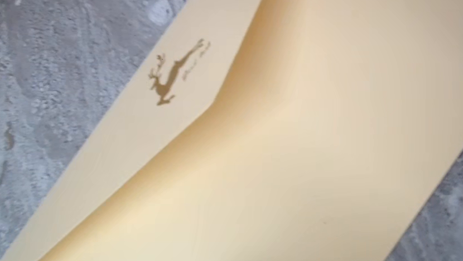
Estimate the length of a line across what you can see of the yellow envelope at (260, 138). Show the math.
True size ≈ 10.8 cm
Endpoints: (147, 58), (398, 237)
Size in the image = √((398 − 147)² + (237 − 58)²) = 308 px
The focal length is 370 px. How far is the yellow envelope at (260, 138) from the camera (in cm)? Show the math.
Depth = focal length × true size ÷ size in the image = 370 × 10.8 ÷ 308 = 13.0 cm
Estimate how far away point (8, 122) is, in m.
0.161
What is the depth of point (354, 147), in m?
0.118
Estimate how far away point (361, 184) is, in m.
0.115
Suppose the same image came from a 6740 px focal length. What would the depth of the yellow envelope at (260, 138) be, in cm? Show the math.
Depth = focal length × true size ÷ size in the image = 6740 × 10.8 ÷ 308 = 236.3 cm
